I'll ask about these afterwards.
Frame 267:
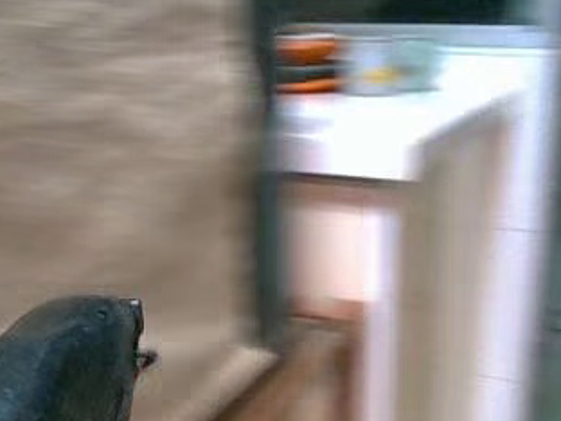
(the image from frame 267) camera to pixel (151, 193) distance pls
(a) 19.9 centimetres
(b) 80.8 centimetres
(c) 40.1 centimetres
c
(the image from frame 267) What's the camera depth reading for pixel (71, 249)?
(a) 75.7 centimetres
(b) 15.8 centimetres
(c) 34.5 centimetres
c
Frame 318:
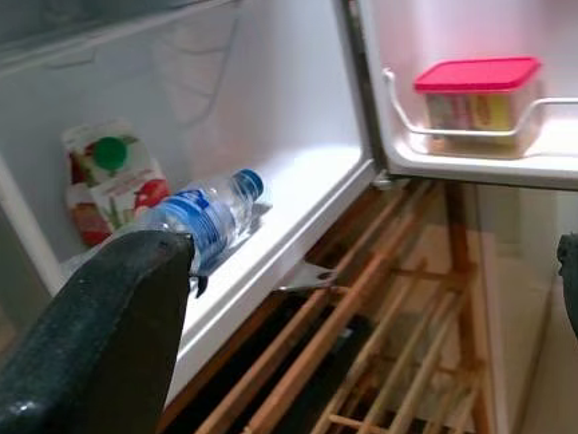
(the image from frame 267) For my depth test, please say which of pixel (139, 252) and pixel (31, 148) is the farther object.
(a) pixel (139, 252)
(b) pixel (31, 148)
a
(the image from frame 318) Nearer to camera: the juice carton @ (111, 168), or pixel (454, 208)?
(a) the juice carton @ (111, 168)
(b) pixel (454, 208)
a
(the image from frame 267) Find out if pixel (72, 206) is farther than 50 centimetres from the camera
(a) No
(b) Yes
a
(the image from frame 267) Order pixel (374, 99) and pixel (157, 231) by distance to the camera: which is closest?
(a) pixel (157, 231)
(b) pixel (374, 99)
a
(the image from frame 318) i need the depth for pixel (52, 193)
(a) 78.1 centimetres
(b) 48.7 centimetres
b
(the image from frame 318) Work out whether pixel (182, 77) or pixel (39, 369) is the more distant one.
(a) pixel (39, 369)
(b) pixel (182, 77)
b
